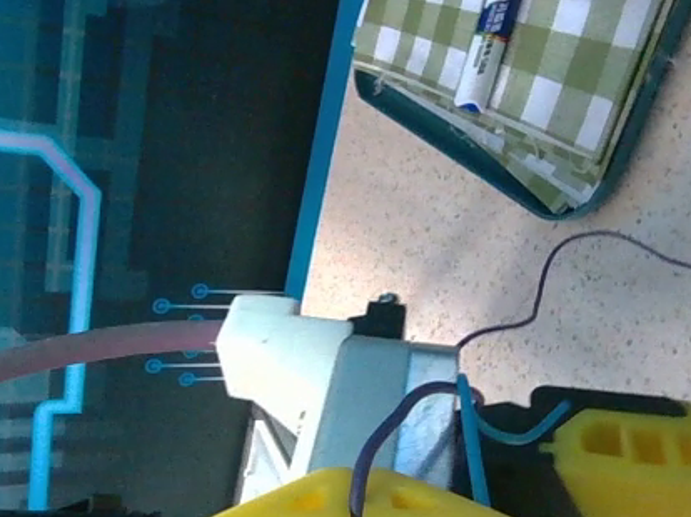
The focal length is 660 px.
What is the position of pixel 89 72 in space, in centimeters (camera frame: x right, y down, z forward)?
(-22.8, -16.6, 58.1)

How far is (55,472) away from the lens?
71.3 cm

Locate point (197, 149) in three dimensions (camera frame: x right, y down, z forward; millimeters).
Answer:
(-145, -108, 644)

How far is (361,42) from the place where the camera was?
1.742ft

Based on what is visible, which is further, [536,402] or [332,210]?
[332,210]

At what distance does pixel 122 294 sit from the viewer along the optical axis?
666 millimetres

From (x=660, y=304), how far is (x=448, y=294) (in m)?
0.17

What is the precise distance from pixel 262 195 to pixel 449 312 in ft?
1.03

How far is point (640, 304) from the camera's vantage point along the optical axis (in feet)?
0.99

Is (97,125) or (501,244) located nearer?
(501,244)

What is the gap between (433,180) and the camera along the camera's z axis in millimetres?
463

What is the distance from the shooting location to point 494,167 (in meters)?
0.39

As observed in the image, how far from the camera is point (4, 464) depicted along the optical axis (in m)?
0.69

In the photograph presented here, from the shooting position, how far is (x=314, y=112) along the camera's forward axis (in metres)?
0.68

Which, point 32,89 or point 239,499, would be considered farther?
point 239,499

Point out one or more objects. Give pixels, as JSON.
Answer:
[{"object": "blue strand", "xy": [473, 437]}, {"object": "dark purple cable", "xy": [384, 427]}]

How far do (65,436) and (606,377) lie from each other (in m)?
0.59

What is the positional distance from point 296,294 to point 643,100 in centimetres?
47.8
